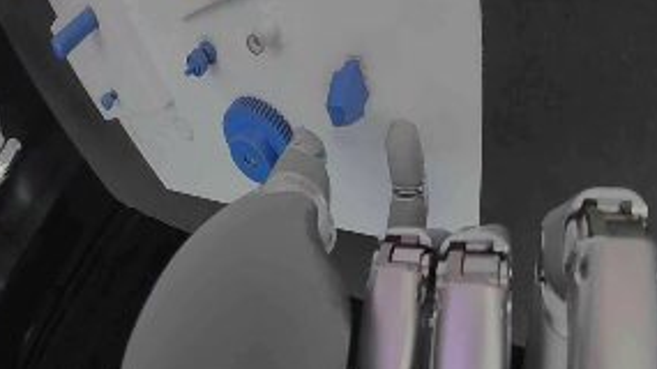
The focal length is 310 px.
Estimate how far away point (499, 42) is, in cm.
11.3
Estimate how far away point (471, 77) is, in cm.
12.5
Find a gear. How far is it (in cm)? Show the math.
Location: (259, 134)
Edge pixels: (232, 158), (278, 112)
Size in pixels = √((278 - 232)² + (158 - 112)²) = 65 px
Real size ≈ 4.2 cm
Depth = focal length · real size / size in pixels = 310 · 4.2 / 65 = 20.0 cm
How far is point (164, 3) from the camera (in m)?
0.159
